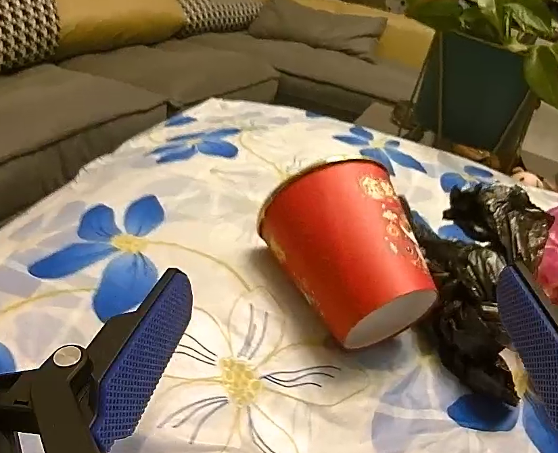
Find the distance between the spot at pixel x=166, y=136 and the camera. I need it in cm.
40.7
Estimate the camera's range to the red paper cup. I need it in cm. If something is missing from the image, reply "absent".
18.5
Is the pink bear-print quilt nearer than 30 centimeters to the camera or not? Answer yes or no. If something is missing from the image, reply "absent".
absent
Find a crumpled black bag. Give the pixel, then the depth in cm. If something is missing from the image, reply "absent".
x=479, y=280, 19.2 centimeters
Point to the potted plant, then give the depth in cm. If something is missing from the image, reply "absent".
x=485, y=50, 45.3 centimeters
Where along the depth axis is the grey sofa at x=32, y=111, counting from the camera (cm)? If something is missing from the image, reply "absent".
68.6
The spot at pixel x=44, y=260 or the spot at pixel x=364, y=268, farther from camera?
spot at pixel x=44, y=260
